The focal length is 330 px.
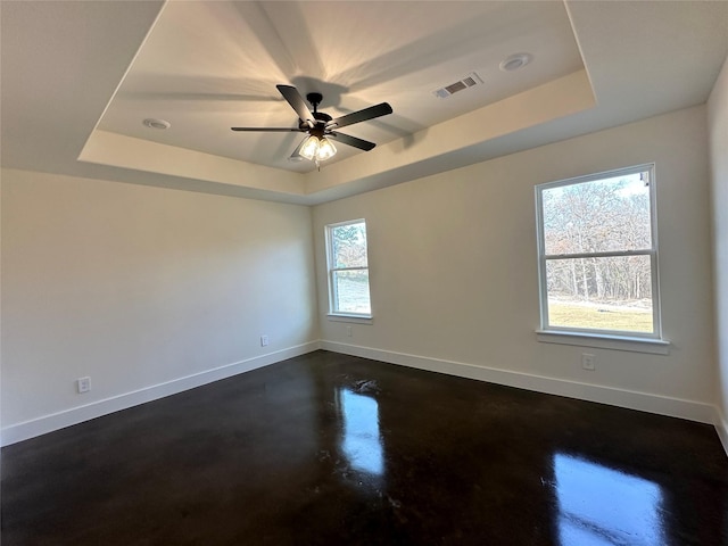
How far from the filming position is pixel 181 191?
4.07 meters

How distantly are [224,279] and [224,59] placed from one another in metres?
2.92

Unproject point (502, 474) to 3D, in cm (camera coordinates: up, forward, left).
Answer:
(-129, 213, -89)

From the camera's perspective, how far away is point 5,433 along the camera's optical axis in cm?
290

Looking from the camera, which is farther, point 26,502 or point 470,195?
point 470,195

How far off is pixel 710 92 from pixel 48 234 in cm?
558

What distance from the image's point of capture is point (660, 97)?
239 centimetres

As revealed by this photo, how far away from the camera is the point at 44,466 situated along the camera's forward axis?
8.30 feet

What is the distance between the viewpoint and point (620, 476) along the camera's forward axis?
2053 mm

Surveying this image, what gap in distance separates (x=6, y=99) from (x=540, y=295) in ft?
14.2

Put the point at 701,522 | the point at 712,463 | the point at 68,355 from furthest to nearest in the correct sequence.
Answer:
the point at 68,355 → the point at 712,463 → the point at 701,522

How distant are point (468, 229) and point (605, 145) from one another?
4.73 feet

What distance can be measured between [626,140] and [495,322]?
204cm

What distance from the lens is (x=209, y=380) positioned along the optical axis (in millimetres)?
4270

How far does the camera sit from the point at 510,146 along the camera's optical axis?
3.23 meters

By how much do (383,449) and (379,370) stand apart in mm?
1898

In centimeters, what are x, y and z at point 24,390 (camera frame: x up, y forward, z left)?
(-107, 303, 309)

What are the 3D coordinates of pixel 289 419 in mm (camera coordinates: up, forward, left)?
(-1368, 3111, 697)

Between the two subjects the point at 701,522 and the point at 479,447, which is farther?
the point at 479,447

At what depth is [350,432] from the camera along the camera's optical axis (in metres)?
2.77

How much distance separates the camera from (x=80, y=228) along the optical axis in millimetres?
3352

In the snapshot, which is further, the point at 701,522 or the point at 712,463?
the point at 712,463

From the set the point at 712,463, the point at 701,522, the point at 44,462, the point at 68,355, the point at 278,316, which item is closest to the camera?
the point at 701,522
